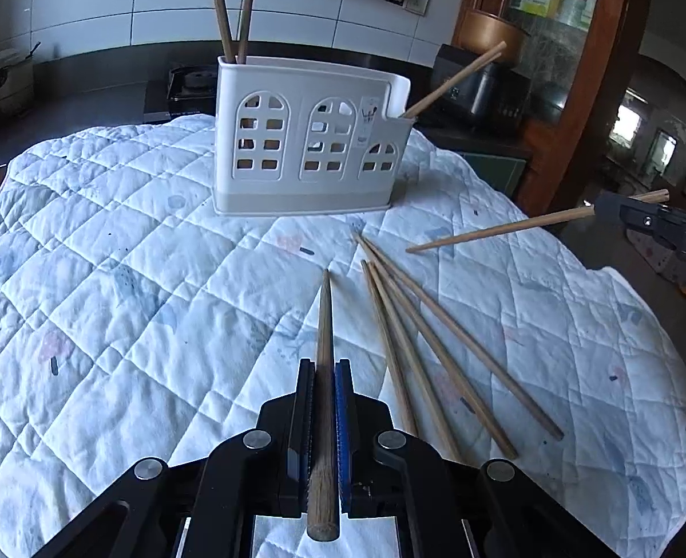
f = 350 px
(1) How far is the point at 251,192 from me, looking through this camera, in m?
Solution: The camera is 0.313 m from the point at 251,192.
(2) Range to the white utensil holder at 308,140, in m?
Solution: The white utensil holder at 308,140 sits about 0.294 m away.
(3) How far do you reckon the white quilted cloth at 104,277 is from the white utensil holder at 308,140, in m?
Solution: It comes to 0.206 m.
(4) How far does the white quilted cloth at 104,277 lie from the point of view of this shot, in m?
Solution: 0.229 m from the camera.
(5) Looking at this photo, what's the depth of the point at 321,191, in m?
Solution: It's 0.337 m away.
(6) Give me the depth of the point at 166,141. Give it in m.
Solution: 0.428 m.
